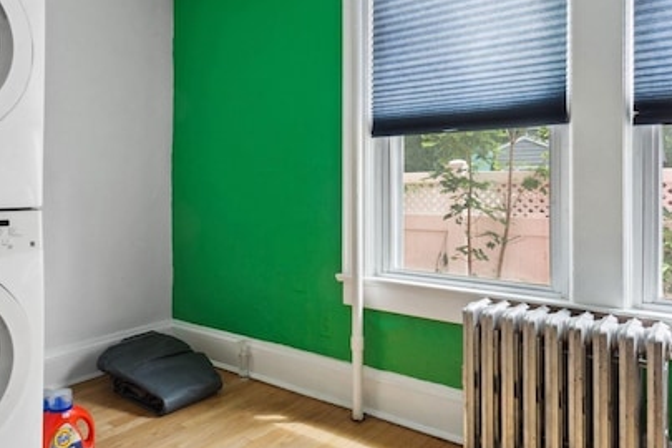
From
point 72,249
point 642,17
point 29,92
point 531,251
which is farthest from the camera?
point 72,249

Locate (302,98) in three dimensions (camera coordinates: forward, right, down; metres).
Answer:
(2.42, -0.16, -0.58)

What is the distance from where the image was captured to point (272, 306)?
8.47 feet

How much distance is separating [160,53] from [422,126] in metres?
1.63

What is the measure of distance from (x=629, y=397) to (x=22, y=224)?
1.78 metres

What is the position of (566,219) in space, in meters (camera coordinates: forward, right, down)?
(1.94, 0.79, -0.02)

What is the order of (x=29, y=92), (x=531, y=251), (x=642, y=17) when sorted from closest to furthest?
1. (x=29, y=92)
2. (x=642, y=17)
3. (x=531, y=251)

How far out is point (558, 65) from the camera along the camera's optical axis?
1871 mm

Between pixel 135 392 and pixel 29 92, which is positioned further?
pixel 135 392

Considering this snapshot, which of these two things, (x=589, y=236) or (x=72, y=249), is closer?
(x=589, y=236)

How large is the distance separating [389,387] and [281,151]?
3.80 feet

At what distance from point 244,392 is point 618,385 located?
1.51m

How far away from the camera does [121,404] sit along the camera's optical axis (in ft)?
7.51

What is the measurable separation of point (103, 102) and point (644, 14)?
232 centimetres

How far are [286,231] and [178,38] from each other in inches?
52.4

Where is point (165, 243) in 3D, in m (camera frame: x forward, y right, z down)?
(2.97, -0.99, 0.11)

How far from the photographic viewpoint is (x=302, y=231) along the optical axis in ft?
8.10

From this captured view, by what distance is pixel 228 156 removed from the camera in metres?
2.71

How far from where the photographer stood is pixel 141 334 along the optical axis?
8.96 ft

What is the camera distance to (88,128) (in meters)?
2.55

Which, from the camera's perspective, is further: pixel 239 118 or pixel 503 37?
pixel 239 118

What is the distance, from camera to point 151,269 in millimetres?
2896

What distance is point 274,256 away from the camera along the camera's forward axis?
8.45 feet
